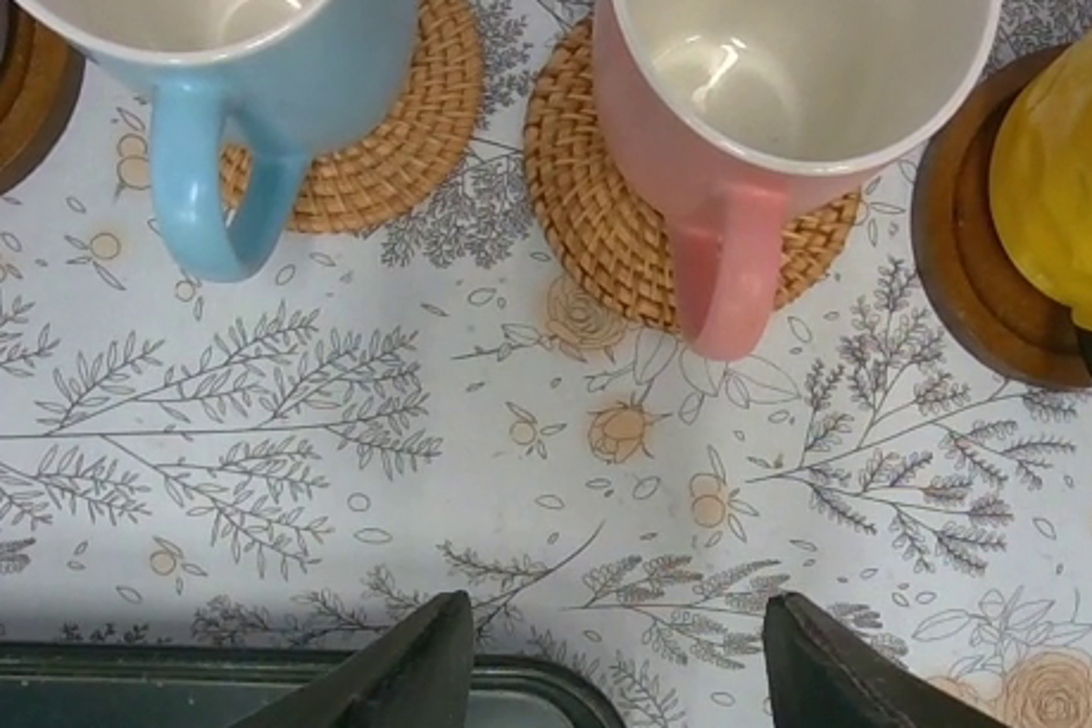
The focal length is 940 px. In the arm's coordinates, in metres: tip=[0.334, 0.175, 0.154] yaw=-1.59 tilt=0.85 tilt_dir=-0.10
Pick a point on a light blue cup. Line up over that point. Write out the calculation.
Light blue cup: pixel (289, 34)
Where the gripper would land: (583, 544)
Offset right in the image: about -0.060 m
Offset up in the image: about 0.106 m
Image right, in the arm's axes = (cos(yaw), sin(yaw)) = (cos(-1.59), sin(-1.59)) = (-0.019, -1.000)
Image up, in the arm's axes = (-sin(yaw), cos(yaw)) = (1.000, -0.019)
Move = offset right * image right + offset up * image up = -0.060 * (-0.019, -1.000) + 0.106 * (1.000, -0.019) = (0.107, 0.058) m
Goal = tip + move = (0.334, 0.175) + (0.107, 0.058) = (0.441, 0.233) m
Distance to move = sqrt(0.107^2 + 0.058^2) = 0.122 m
Lined up before moving (within 0.02 m)? 0.122 >= 0.02, so no
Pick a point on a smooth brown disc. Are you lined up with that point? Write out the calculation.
Smooth brown disc: pixel (1002, 319)
Where the gripper would land: (583, 544)
Offset right in the image: about 0.133 m
Offset up in the image: about 0.071 m
Image right, in the arm's axes = (cos(yaw), sin(yaw)) = (cos(-1.59), sin(-1.59)) = (-0.019, -1.000)
Image up, in the arm's axes = (-sin(yaw), cos(yaw)) = (1.000, -0.019)
Move = offset right * image right + offset up * image up = 0.133 * (-0.019, -1.000) + 0.071 * (1.000, -0.019) = (0.068, -0.134) m
Goal = tip + move = (0.334, 0.175) + (0.068, -0.134) = (0.402, 0.041) m
Distance to move = sqrt(0.068^2 + (-0.134)^2) = 0.150 m
Lined up (within 0.02 m)? 0.150 >= 0.02, so no
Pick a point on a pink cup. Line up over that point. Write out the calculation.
Pink cup: pixel (781, 53)
Where the gripper would land: (583, 544)
Offset right in the image: about 0.058 m
Offset up in the image: about 0.145 m
Image right, in the arm's axes = (cos(yaw), sin(yaw)) = (cos(-1.59), sin(-1.59)) = (-0.019, -1.000)
Image up, in the arm's axes = (-sin(yaw), cos(yaw)) = (1.000, -0.019)
Move = offset right * image right + offset up * image up = 0.058 * (-0.019, -1.000) + 0.145 * (1.000, -0.019) = (0.144, -0.061) m
Goal = tip + move = (0.334, 0.175) + (0.144, -0.061) = (0.478, 0.114) m
Distance to move = sqrt(0.144^2 + (-0.061)^2) = 0.156 m
Lined up before moving (within 0.02 m)? 0.156 >= 0.02, so no
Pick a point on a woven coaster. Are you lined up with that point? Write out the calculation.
Woven coaster: pixel (367, 184)
Where the gripper would land: (583, 544)
Offset right in the image: about -0.064 m
Offset up in the image: about 0.109 m
Image right, in the arm's axes = (cos(yaw), sin(yaw)) = (cos(-1.59), sin(-1.59)) = (-0.019, -1.000)
Image up, in the arm's axes = (-sin(yaw), cos(yaw)) = (1.000, -0.019)
Move = offset right * image right + offset up * image up = -0.064 * (-0.019, -1.000) + 0.109 * (1.000, -0.019) = (0.110, 0.062) m
Goal = tip + move = (0.334, 0.175) + (0.110, 0.062) = (0.444, 0.237) m
Distance to move = sqrt(0.110^2 + 0.062^2) = 0.126 m
Lined up (within 0.02 m)? 0.126 >= 0.02, so no
